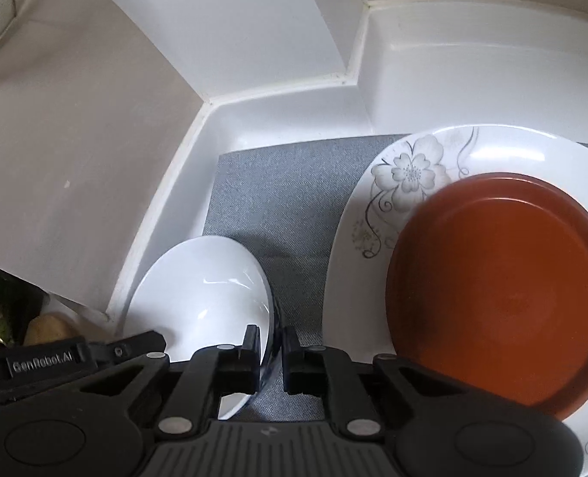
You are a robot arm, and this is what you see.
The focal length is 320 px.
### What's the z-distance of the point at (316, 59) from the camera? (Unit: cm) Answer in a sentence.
Relative to the camera, the point at (316, 59) sits at a depth of 22.7 centimetres.

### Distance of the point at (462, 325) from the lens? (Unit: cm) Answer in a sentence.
In this image, the depth of the point at (462, 325) is roughly 15.9 centimetres.

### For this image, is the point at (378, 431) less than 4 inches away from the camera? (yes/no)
yes

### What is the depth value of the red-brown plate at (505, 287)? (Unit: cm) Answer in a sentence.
The distance from the camera to the red-brown plate at (505, 287) is 15.7 centimetres.

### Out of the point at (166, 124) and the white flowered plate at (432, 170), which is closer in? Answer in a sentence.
Out of the point at (166, 124) and the white flowered plate at (432, 170), closest to the camera is the white flowered plate at (432, 170).

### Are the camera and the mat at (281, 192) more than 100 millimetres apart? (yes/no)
yes

